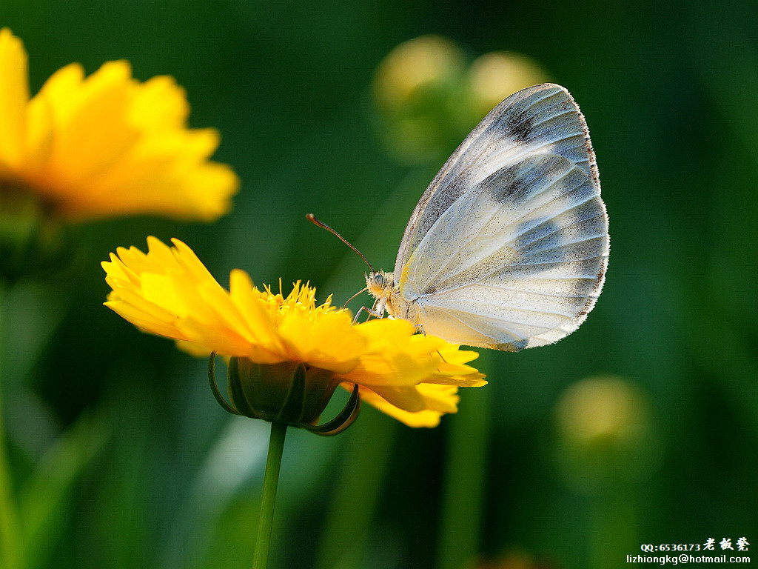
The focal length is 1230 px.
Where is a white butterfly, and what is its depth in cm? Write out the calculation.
Position in the image: (505, 231)
Edges: (448, 338), (573, 99)
Size in the image = sqrt((573 - 448)**2 + (338 - 99)**2) = 270 px
True size ~ 2.8 cm
Depth = focal length * true size / size in the image = 1230 * 2.8 / 270 = 12.8 cm
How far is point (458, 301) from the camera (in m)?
0.129
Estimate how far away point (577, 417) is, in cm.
15.9
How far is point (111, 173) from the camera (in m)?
0.132
